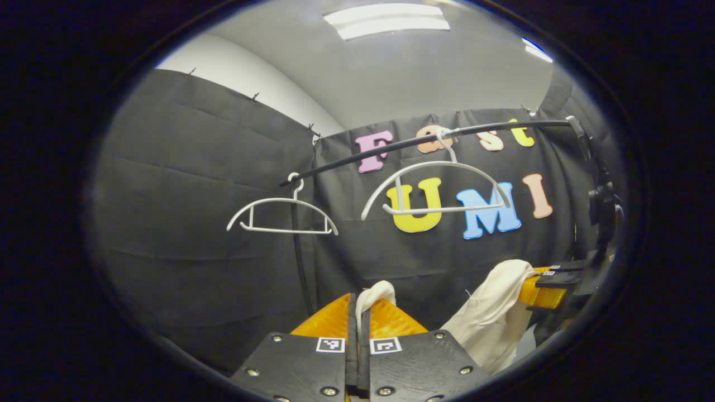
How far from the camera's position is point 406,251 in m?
0.896

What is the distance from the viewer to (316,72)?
1.590m

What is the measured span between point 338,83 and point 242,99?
1524 mm

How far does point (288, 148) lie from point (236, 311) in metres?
1.219

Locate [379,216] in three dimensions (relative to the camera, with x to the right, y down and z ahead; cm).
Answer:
(12.6, 8.7, 101.6)

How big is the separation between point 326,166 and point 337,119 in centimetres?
262.4

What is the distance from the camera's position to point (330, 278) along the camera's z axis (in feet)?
3.231

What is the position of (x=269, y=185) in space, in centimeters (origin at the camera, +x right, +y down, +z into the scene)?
(-51.7, -12.4, 96.2)

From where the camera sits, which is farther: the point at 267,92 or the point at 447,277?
the point at 267,92

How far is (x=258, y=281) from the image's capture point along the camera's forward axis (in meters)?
0.715

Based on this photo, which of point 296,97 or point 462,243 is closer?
point 462,243

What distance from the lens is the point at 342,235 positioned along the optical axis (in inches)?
41.59

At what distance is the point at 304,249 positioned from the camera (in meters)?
1.003

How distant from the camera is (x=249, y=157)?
2.843ft

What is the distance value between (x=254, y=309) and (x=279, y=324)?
0.180 m

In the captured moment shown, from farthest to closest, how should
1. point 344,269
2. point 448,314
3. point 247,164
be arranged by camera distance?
point 344,269 → point 247,164 → point 448,314

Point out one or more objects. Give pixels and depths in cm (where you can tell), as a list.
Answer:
- cream garment (492,312)
- black rail (406,143): 38.1 cm

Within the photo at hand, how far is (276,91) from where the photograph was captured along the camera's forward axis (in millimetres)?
1346
